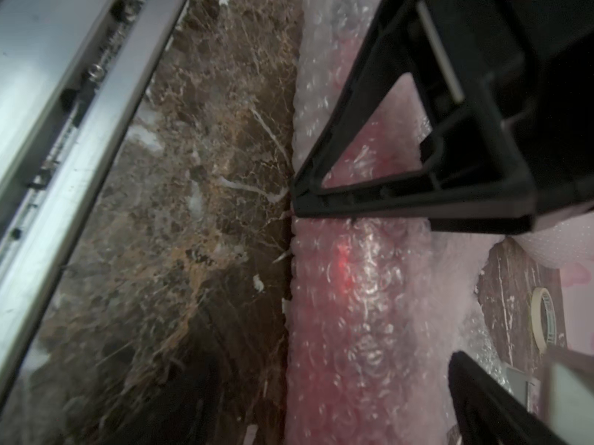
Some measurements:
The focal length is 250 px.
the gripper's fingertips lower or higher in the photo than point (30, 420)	Higher.
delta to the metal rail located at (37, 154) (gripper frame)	Left: 0.101 m, up: 0.070 m, forward: 0.021 m.
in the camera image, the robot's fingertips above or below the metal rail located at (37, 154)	Below.
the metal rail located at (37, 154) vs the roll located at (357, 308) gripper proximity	The roll.
